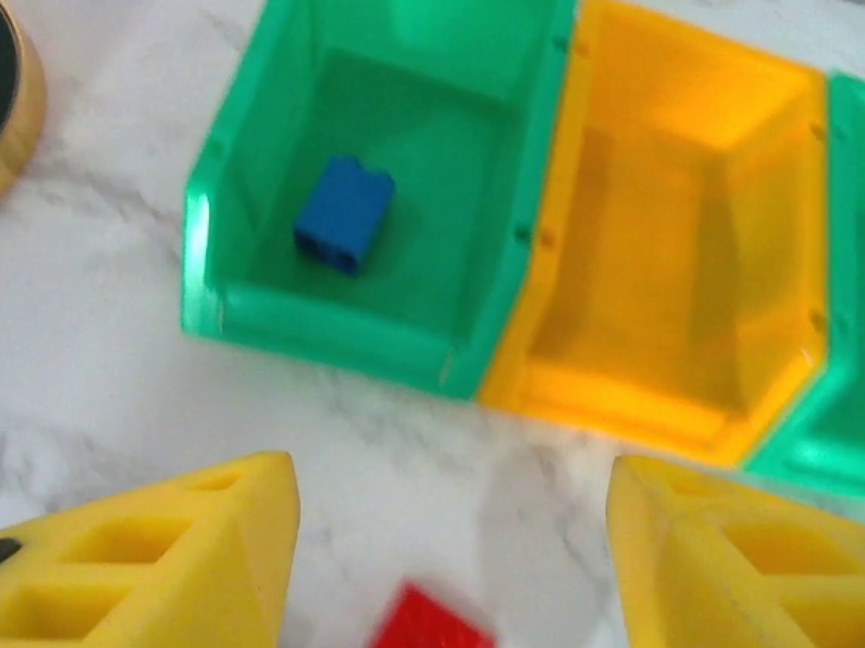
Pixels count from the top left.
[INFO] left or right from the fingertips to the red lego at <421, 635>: left
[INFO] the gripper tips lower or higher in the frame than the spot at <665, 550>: higher
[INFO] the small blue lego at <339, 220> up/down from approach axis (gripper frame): down by 0.9 inches
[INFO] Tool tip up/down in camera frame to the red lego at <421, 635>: down
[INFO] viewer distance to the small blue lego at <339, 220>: 9.9 inches
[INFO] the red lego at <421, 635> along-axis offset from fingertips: 2.6 inches
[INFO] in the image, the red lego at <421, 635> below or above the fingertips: below
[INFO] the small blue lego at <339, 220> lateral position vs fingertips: left by 2.0 inches
